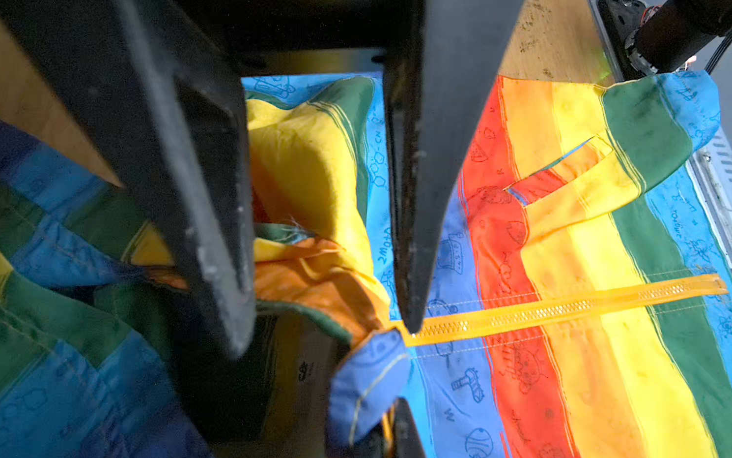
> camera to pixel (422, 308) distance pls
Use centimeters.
8.9 cm.
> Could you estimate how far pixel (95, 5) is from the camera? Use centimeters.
4.7 cm.
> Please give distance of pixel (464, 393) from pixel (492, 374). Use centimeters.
2.6 cm.
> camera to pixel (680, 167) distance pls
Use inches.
13.6 in.
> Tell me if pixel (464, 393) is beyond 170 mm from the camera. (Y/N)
Y.
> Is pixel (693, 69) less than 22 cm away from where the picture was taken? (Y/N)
N.
